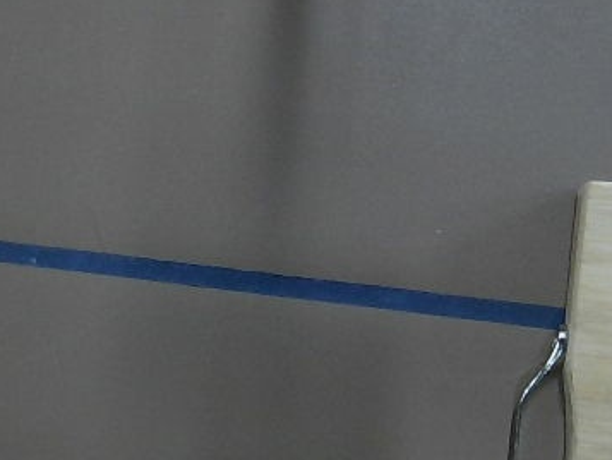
[INFO] the spot at (554,160) depth estimate: 344 mm
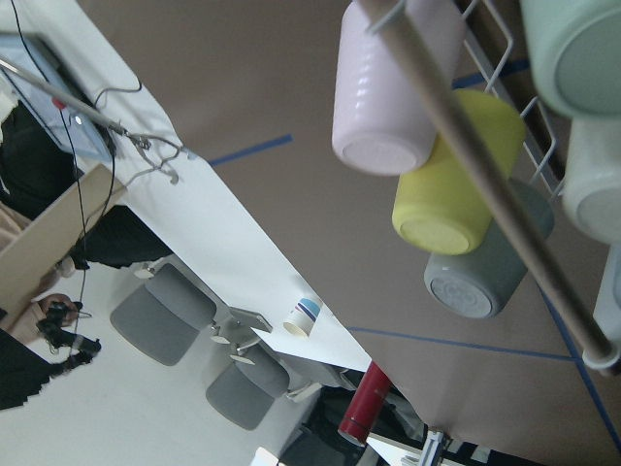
[INFO] the spot at (569,313) depth estimate: 243 mm
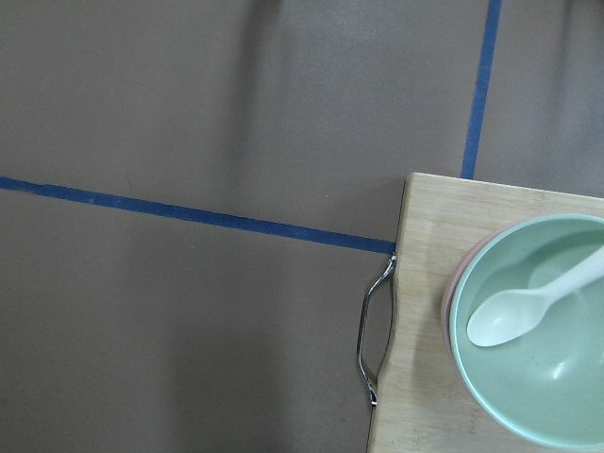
[INFO] the spot at (415,114) depth estimate: 344 mm
